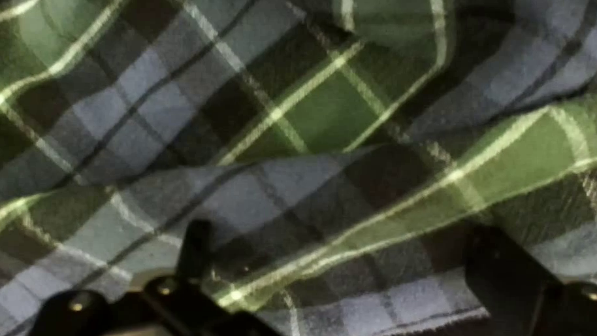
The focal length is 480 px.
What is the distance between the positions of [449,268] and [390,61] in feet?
0.238

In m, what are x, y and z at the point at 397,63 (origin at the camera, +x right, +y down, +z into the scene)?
(0.033, -0.035, 0.165)

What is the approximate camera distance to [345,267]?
0.181 meters

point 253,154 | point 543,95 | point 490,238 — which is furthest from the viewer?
point 253,154

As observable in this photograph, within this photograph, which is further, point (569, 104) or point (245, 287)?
point (245, 287)

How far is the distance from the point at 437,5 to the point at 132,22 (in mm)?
112

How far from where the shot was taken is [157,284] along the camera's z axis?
11.0 centimetres

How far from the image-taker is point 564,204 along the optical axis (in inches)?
5.87

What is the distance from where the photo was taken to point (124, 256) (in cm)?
16.0

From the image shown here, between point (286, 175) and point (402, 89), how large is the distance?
0.178ft

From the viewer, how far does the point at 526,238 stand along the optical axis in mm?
155

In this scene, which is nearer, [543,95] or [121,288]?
[543,95]

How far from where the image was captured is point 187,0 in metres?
0.180

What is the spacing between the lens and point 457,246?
163 millimetres

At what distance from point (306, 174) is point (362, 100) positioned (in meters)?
0.046

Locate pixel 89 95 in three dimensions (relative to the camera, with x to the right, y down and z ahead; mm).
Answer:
(-85, -29, 189)

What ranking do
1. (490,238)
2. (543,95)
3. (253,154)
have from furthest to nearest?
(253,154), (490,238), (543,95)

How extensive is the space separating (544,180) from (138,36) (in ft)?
0.492

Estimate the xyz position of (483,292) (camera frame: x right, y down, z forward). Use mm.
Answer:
(58, 40, 156)

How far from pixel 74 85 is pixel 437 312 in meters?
0.166

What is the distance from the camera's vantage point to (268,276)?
0.159 metres

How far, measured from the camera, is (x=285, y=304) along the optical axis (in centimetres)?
19.8
